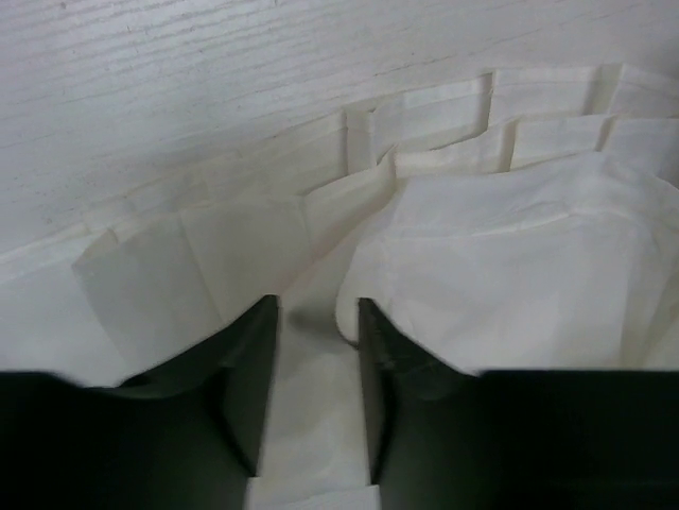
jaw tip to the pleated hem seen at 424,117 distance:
10 centimeters
